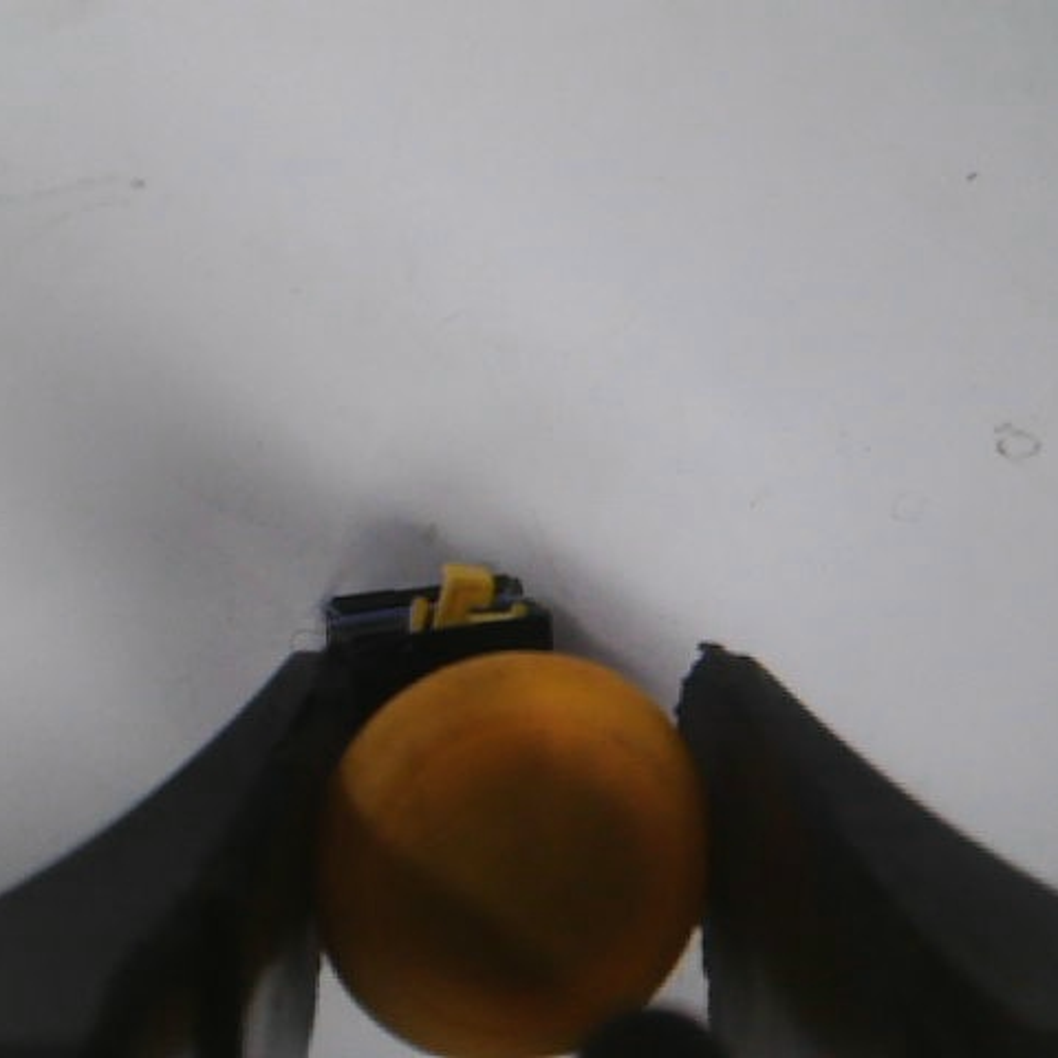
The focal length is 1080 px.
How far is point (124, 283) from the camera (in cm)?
16.4
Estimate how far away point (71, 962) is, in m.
0.07
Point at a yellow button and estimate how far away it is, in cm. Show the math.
Location: (514, 849)
Edge pixels: (320, 854), (704, 854)
Apparent size = 704 - 320 = 384 px
Actual size: about 3.7 cm
Depth = focal length * actual size / apparent size = 1080 * 3.7 / 384 = 10.4 cm
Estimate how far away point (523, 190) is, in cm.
17.6
